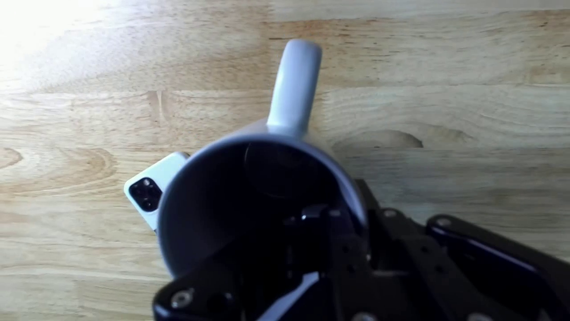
Which is closer: the point at (141, 154), the point at (375, 81)?

point at (375, 81)

